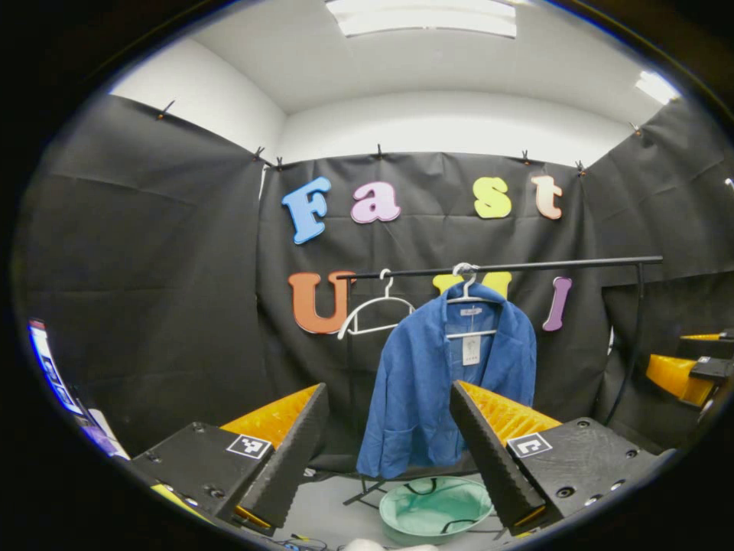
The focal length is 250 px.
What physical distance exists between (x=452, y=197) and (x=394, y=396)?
95.3cm

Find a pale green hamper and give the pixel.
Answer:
[433, 506]

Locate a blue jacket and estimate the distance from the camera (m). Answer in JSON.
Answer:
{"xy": [432, 383], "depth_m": 0.472}

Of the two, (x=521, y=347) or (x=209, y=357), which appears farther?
(x=209, y=357)

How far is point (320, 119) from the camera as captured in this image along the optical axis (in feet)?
5.394

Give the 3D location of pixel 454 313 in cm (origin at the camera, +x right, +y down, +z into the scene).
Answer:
(19.8, 9.8, 52.5)

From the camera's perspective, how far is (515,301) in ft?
2.991

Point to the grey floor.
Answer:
(332,513)

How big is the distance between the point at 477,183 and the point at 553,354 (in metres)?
0.981

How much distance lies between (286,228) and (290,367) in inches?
29.11

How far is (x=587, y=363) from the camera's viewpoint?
0.707 metres

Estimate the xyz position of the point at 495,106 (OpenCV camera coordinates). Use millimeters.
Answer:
(955, -1536, 1281)

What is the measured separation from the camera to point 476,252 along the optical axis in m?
0.960

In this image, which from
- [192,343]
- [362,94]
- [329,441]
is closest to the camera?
[192,343]

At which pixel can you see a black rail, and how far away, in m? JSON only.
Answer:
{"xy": [563, 265], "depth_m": 0.369}

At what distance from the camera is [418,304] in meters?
0.979

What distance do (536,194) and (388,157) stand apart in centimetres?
76.2

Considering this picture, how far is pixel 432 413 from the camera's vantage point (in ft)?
1.526

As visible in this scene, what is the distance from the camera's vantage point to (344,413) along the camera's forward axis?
976 millimetres

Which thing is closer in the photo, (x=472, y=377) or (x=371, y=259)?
(x=472, y=377)

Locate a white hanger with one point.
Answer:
(466, 296)

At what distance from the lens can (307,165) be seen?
1129 mm
